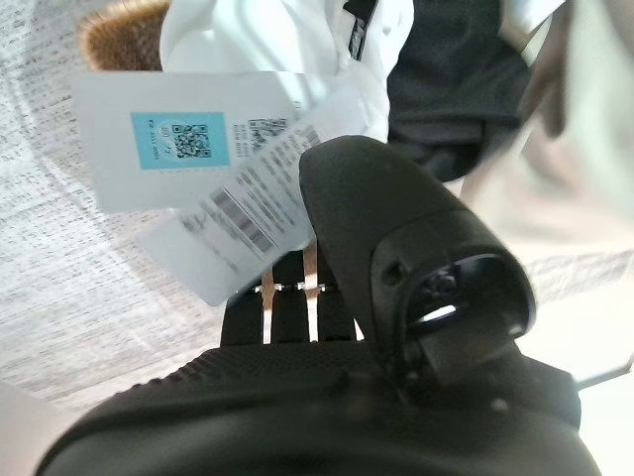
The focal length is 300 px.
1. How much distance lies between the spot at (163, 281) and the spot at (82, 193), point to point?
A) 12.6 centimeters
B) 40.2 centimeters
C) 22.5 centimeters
C
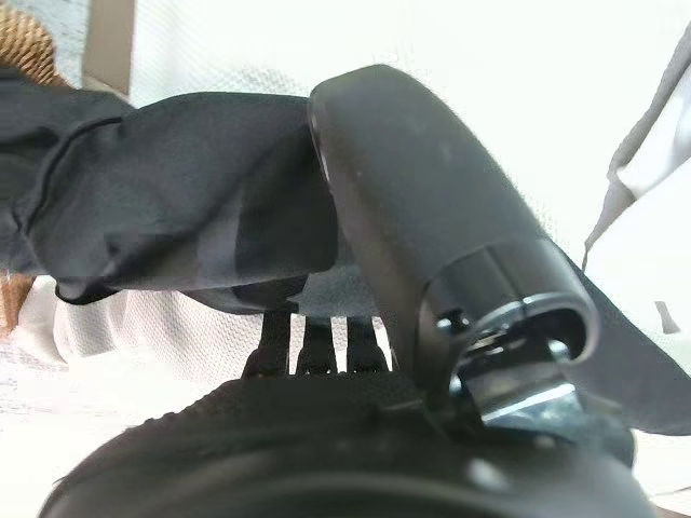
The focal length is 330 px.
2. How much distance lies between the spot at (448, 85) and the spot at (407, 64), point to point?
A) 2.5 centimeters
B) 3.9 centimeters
A
